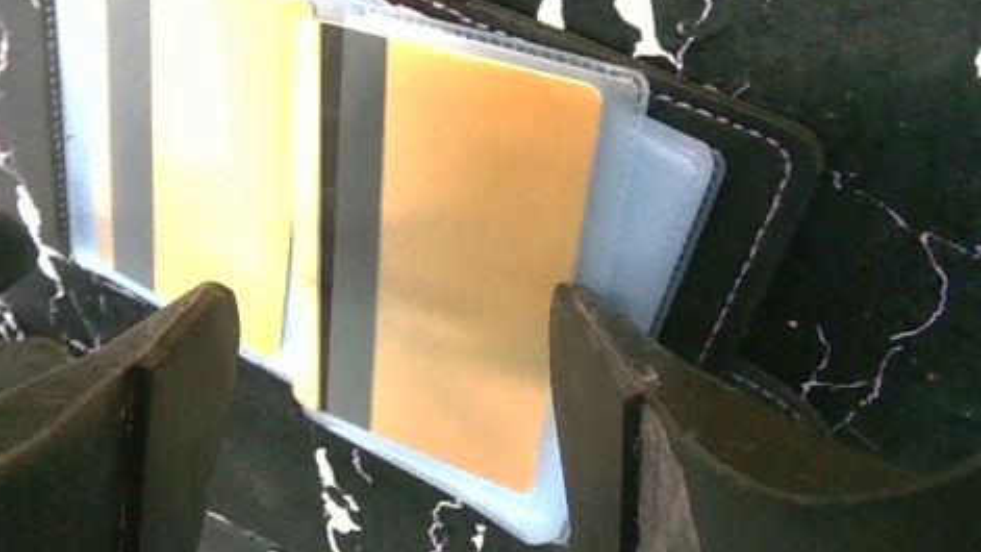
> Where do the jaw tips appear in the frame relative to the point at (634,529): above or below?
above
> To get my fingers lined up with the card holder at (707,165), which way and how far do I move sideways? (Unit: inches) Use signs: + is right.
1.9
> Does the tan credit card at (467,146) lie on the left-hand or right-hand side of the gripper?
right
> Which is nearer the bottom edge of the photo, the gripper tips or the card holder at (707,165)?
the gripper tips
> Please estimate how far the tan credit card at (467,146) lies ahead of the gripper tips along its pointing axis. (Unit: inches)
0.7
